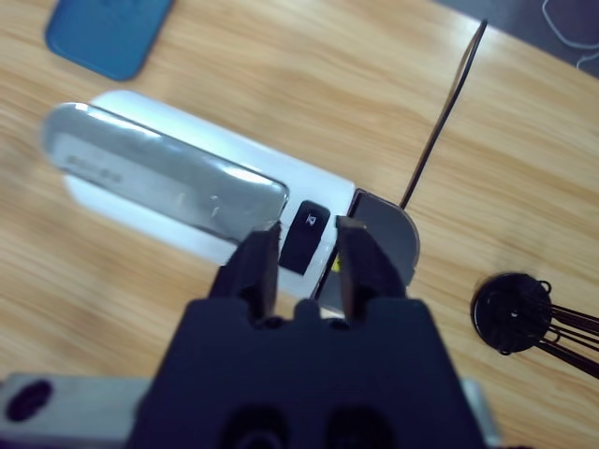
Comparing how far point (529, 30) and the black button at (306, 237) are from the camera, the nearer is the black button at (306, 237).
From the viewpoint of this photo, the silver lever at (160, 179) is 7.1 inches away.
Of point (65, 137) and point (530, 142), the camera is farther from point (530, 142).
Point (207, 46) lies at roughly 15.5 inches from the camera.
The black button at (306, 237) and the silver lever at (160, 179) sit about 4.0 inches from each other.
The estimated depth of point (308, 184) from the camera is 7.3 inches.
